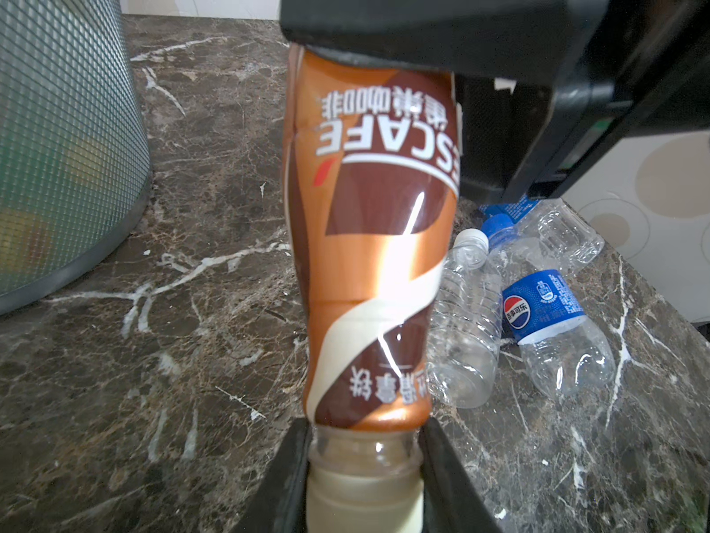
**Question:** I want to know how far point (73, 342) is from the camera. Measure in cm.
**Answer:** 17.2 centimeters

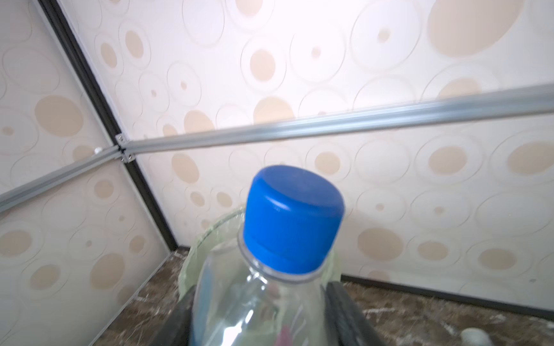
**Question:** I want to know how far point (169, 156) is from the camera. Measure in cm.
**Answer:** 67.4 centimeters

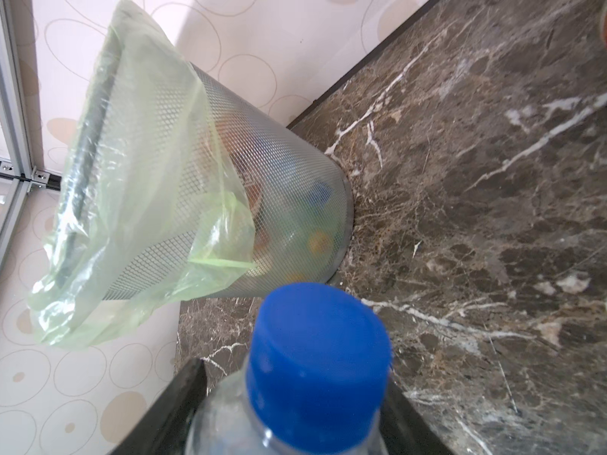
**Question:** I want to know how far point (436, 270) is from the camera. Measure in cm.
**Answer:** 26.0 centimeters

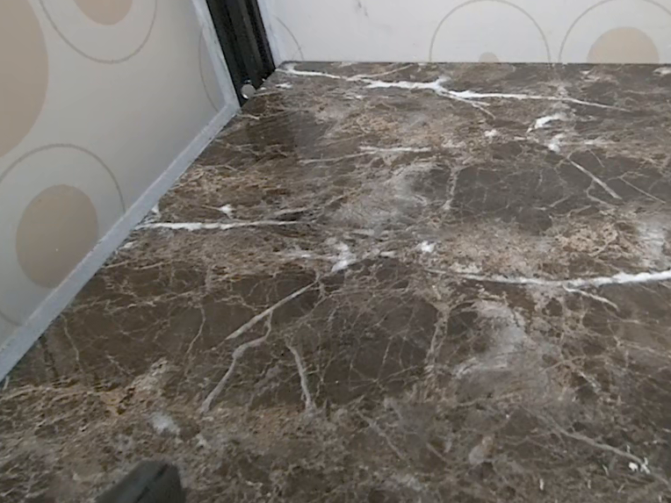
**Question:** I want to know how far point (544, 468) is from the camera. Measure in cm.
**Answer:** 21.0 centimeters

